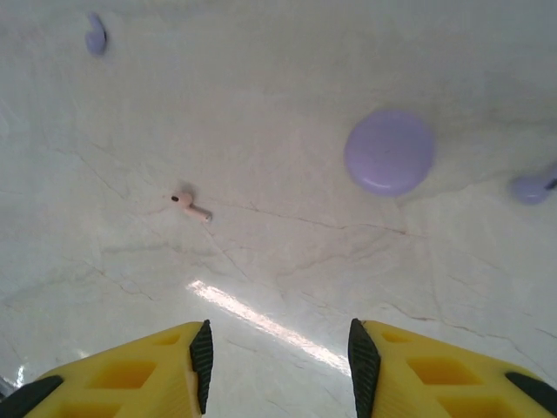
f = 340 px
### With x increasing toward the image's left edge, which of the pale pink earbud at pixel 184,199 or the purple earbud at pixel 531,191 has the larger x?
the pale pink earbud

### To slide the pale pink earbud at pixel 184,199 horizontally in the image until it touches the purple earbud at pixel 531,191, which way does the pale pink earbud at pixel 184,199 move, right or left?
right

